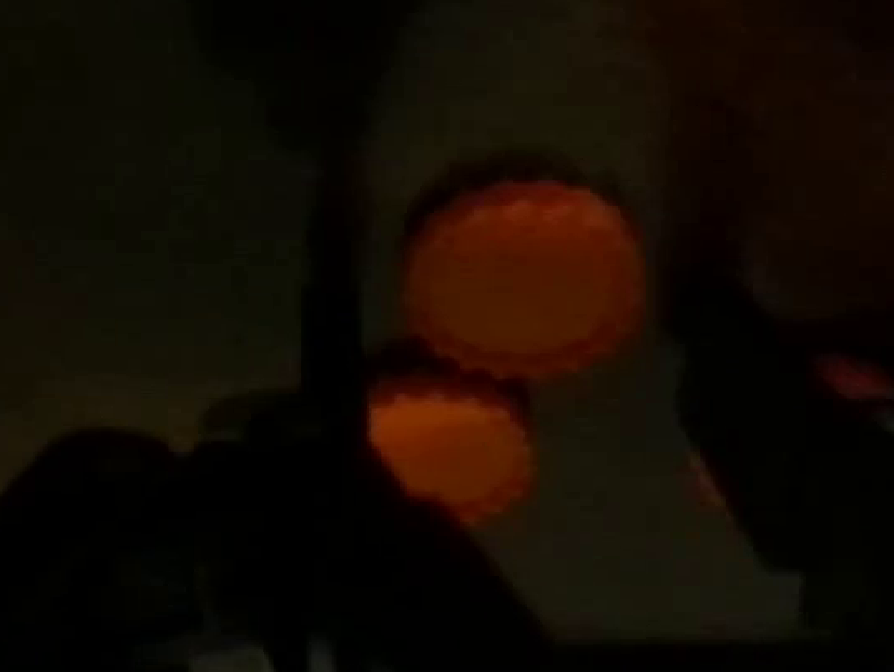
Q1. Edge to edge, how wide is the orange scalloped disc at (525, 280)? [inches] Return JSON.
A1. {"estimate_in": 1.2}

